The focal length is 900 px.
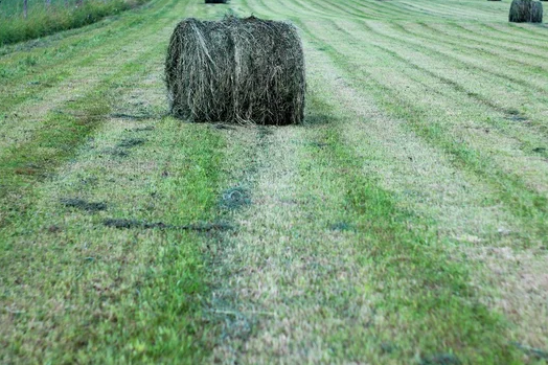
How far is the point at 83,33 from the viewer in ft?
78.7

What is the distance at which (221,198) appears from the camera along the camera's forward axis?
6968mm

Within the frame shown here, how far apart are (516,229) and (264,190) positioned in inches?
80.6

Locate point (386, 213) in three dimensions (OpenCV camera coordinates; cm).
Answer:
(82, 23, 655)

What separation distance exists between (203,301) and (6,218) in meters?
2.13

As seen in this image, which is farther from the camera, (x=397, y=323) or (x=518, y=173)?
(x=518, y=173)

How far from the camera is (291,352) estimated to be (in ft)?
14.0

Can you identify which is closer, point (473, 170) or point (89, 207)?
point (89, 207)

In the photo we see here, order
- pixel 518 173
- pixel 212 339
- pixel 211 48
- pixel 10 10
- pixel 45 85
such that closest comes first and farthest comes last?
pixel 212 339
pixel 518 173
pixel 211 48
pixel 45 85
pixel 10 10

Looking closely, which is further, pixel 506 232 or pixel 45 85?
pixel 45 85

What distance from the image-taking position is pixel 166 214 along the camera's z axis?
255 inches

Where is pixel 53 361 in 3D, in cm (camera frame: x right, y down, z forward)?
(-102, 83, 418)

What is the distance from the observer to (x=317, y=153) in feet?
29.0

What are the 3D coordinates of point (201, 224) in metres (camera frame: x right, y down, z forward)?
(-0.50, 0.29, 6.25)

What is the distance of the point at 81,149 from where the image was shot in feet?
29.0

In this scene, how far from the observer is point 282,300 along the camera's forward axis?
192 inches

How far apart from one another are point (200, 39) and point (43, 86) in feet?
13.7

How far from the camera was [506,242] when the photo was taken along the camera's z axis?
594 cm

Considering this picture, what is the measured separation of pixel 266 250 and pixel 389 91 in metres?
8.13

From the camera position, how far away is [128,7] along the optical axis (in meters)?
36.9

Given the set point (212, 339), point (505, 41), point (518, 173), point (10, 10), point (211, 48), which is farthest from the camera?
point (10, 10)

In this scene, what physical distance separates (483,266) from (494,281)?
10.7 inches

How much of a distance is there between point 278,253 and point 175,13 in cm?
2997
